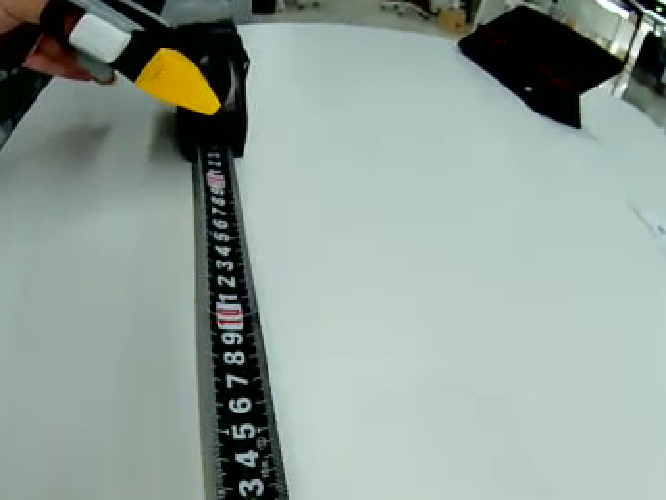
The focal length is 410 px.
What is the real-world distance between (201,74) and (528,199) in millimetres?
236

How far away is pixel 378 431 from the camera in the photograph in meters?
0.15

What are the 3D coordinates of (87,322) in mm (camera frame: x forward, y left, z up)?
(161, 113, -29)

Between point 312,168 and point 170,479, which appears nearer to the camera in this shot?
point 170,479

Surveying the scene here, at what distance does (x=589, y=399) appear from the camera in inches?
6.84

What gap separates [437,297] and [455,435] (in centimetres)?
7.1

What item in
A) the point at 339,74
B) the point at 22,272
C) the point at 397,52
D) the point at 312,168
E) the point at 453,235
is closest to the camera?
the point at 22,272

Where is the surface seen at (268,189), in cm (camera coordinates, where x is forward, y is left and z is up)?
(24.1, 3.7, 3.7)

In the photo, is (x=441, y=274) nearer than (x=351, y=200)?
Yes

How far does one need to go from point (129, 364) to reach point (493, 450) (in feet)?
0.52

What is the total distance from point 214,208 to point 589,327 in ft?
0.73

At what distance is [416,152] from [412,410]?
7.89 inches

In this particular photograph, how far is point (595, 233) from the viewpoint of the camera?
0.914 ft

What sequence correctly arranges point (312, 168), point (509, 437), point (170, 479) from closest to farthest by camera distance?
point (170, 479) < point (509, 437) < point (312, 168)

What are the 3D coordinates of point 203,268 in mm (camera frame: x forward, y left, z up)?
(181, 59, -7)

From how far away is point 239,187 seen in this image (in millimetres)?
239

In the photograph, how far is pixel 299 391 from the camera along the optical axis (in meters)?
0.15

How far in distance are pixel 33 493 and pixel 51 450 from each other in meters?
0.02

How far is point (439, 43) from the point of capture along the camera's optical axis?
57.3 centimetres

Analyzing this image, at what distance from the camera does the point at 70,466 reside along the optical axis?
11.5cm

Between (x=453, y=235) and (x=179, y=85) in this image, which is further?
(x=453, y=235)

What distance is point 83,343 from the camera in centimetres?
15.3

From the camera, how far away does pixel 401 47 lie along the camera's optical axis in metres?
0.51
